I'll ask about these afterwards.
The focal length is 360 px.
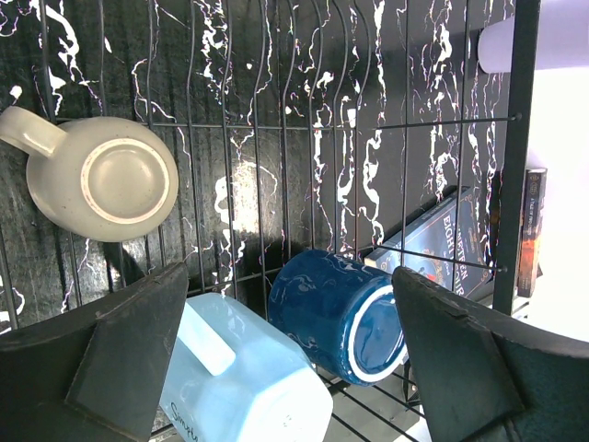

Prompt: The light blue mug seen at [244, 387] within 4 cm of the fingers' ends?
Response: No

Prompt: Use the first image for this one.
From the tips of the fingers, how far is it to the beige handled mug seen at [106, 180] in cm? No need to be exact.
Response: About 9 cm from the beige handled mug seen at [106, 180].

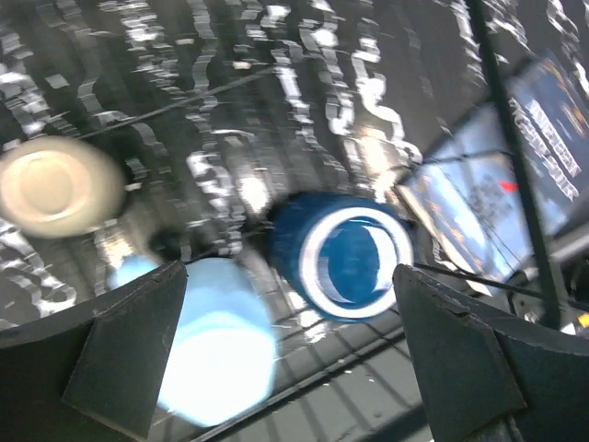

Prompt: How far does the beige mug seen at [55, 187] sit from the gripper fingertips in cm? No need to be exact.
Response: 16 cm in a straight line.

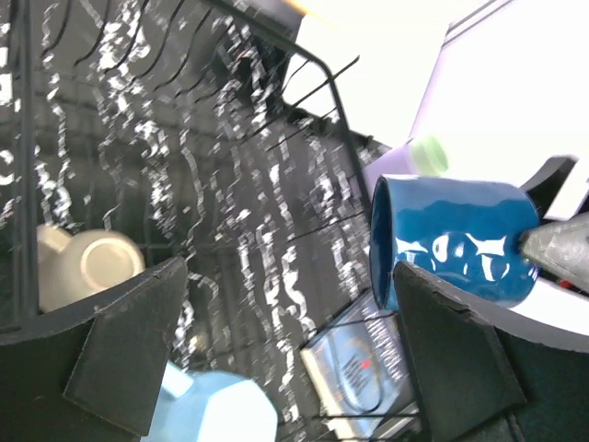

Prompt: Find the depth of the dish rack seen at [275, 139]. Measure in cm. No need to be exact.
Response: Somewhere near 57 cm.

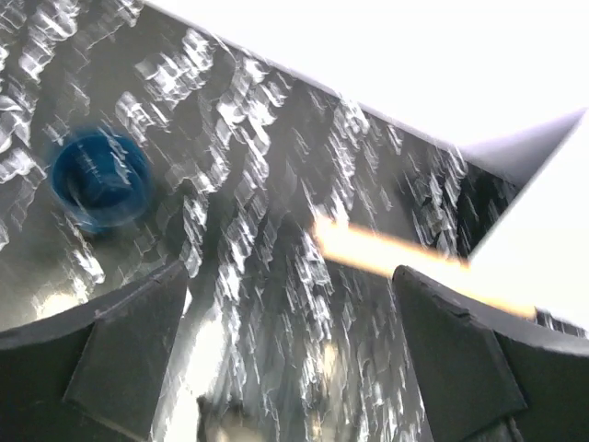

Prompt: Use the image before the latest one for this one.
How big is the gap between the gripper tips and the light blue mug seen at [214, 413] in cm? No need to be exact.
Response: It measures 12 cm.

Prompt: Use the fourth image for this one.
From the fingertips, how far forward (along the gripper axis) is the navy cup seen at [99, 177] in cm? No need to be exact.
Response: I'd say 21 cm.

